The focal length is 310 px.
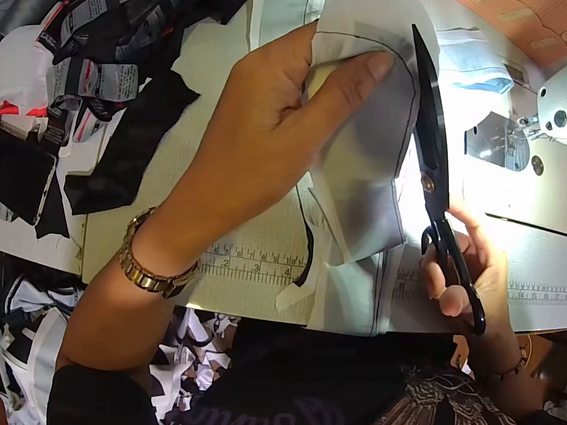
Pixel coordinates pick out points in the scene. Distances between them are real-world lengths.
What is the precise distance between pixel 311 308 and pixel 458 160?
0.659 ft

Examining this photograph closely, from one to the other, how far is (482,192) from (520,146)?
0.287 feet

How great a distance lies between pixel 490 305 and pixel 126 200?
1.001 feet

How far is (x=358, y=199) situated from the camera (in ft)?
0.693

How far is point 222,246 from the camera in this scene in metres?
0.252

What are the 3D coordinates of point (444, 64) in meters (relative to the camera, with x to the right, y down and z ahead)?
(0.165, -0.161, 0.268)

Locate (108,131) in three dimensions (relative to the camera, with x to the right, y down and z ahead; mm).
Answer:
(-166, -77, 252)

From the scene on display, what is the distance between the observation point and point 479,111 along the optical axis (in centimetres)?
27.1

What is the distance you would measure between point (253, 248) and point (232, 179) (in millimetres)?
132

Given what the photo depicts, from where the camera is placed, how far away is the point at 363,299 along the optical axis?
0.245 m

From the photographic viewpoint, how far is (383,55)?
12.2cm

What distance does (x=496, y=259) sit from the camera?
18.7 centimetres

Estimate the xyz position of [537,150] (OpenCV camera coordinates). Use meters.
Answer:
(0.299, -0.081, 0.271)

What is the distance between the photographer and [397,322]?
0.252 meters

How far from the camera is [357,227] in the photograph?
223 millimetres

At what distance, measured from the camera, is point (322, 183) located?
0.682ft
